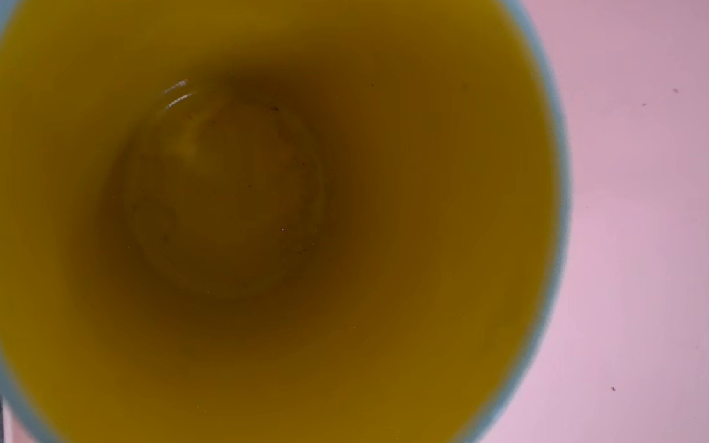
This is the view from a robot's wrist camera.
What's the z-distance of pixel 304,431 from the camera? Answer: The camera is 6.7 cm from pixel 304,431.
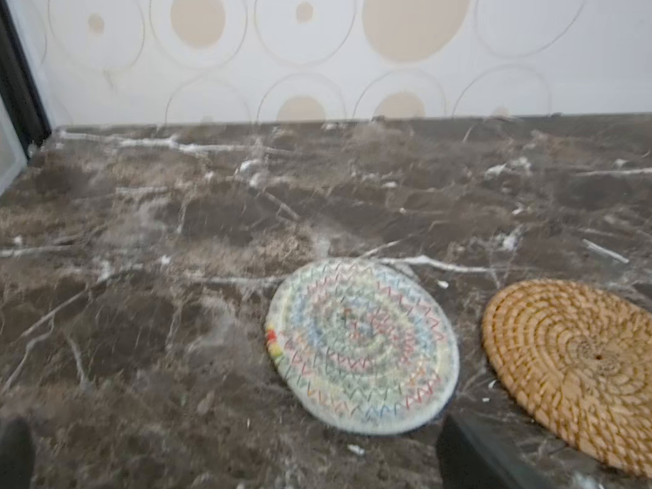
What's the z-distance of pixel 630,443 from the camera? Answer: The camera is 22.7 cm from pixel 630,443.
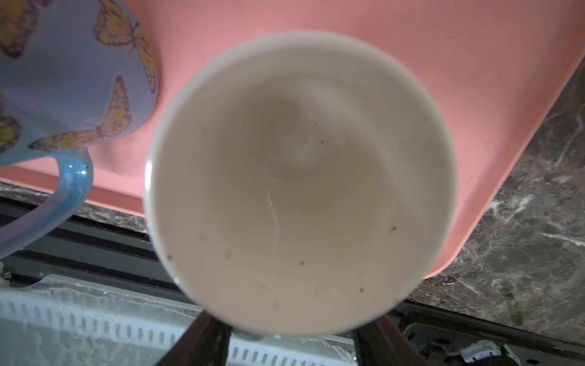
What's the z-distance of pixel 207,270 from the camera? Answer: The camera is 6.9 cm from pixel 207,270.
